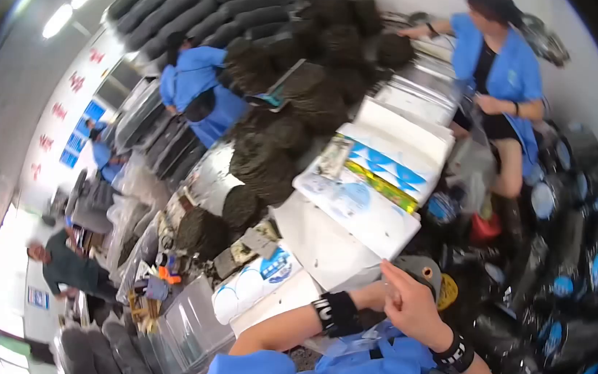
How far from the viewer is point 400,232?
2.062ft

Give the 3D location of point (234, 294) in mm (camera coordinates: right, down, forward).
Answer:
(-254, 417, 771)

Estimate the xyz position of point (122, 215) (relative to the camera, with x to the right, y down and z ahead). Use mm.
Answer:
(-1340, 183, 1293)

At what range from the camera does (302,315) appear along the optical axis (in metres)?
0.33

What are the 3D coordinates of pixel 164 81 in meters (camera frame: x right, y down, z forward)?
(-0.981, -0.807, 1.291)

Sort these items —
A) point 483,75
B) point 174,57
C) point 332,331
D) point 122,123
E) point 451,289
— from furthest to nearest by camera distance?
point 122,123 → point 174,57 → point 451,289 → point 483,75 → point 332,331

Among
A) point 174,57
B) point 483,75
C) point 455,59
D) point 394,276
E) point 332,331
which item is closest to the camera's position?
point 394,276

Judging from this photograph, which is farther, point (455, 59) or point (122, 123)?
point (122, 123)

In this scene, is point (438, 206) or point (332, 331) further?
point (438, 206)

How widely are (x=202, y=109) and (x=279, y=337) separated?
1353 mm

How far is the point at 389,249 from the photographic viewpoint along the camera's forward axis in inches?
24.66

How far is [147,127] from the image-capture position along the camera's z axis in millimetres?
1630

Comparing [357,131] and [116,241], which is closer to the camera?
[357,131]

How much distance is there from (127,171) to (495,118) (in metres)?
3.04

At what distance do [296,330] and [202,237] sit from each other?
69.0 centimetres

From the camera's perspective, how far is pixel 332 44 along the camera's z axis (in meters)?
1.02

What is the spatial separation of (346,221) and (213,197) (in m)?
0.80

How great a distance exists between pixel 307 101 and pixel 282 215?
469mm

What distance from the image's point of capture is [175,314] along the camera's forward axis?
2.878 ft

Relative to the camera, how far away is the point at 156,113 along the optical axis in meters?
1.65

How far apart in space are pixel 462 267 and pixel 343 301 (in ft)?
3.41

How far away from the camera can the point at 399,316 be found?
0.883 ft

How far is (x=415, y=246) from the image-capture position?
122.5 centimetres
